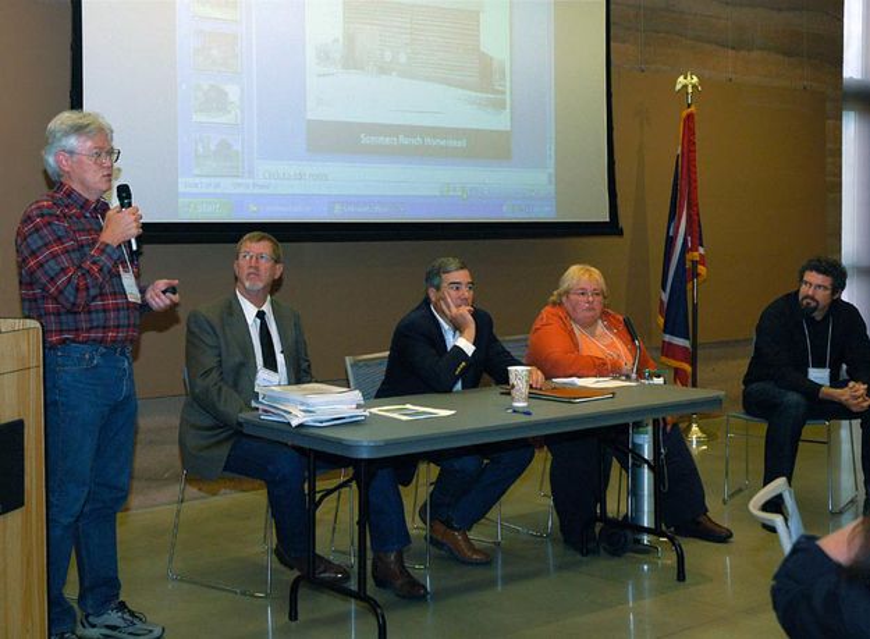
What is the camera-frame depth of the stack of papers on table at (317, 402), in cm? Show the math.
Edges: (253, 405), (364, 403)
Actual size across the view ≈ 34.2 cm
Size in pixels = √((364 - 253)² + (405 - 403)²) = 111 px
Focal length ≈ 1150 px
Distance from the camera = focal length × actual size / size in pixels = 1150 × 34.2 / 111 = 354.3 cm
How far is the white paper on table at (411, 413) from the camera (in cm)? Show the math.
Edges: (367, 412), (455, 412)
Actual size across the view ≈ 28.8 cm
Size in pixels = 455 - 367 = 88 px
Distance from the camera = focal length × actual size / size in pixels = 1150 × 28.8 / 88 = 376.4 cm
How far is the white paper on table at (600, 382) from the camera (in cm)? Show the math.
Edges: (552, 382), (638, 383)
Actual size across the view ≈ 33.6 cm
Size in pixels = √((638 - 552)² + (383 - 382)²) = 86 px
Distance from the camera = focal length × actual size / size in pixels = 1150 × 33.6 / 86 = 449.3 cm
